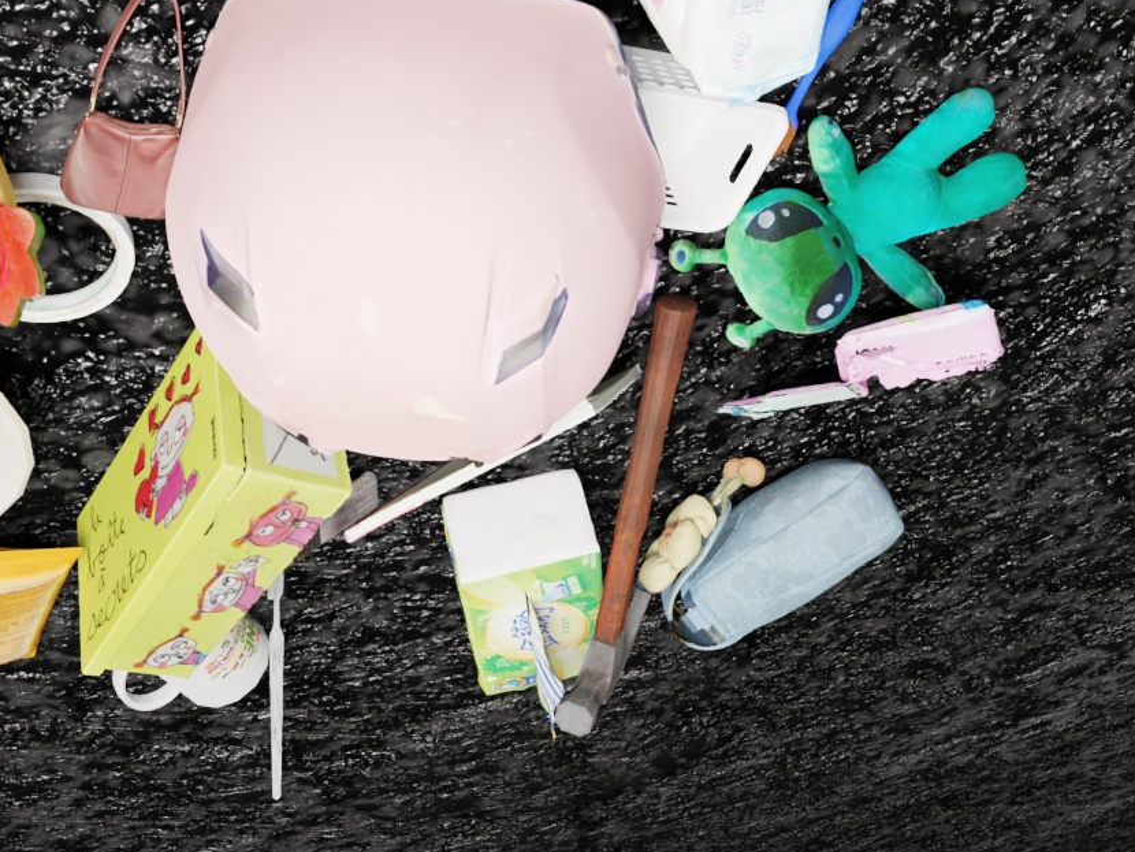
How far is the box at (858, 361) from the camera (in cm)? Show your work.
Edges: (719, 409), (1003, 346)
True size ≈ 17.8 cm
Apparent size = √((1003 - 719)² + (409 - 346)²) = 291 px
Focal length ≈ 1250 px
Distance from the camera = focal length · true size / apparent size = 1250 · 17.8 / 291 = 76.5 cm
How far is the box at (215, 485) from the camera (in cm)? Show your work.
Edges: (284, 429), (83, 673)
True size ≈ 18.8 cm
Apparent size = √((284 - 83)² + (673 - 429)²) = 316 px
Distance from the camera = focal length · true size / apparent size = 1250 · 18.8 / 316 = 74.4 cm
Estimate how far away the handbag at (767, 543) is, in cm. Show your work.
Edges: (667, 619), (883, 483)
True size ≈ 19.0 cm
Apparent size = √((883 - 667)² + (619 - 483)²) = 255 px
Distance from the camera = focal length · true size / apparent size = 1250 · 19.0 / 255 = 93.1 cm
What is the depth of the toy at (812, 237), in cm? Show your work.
Edges: (668, 260), (1025, 179)
True size ≈ 20.8 cm
Apparent size = √((1025 - 668)² + (260 - 179)²) = 366 px
Distance from the camera = focal length · true size / apparent size = 1250 · 20.8 / 366 = 71.0 cm
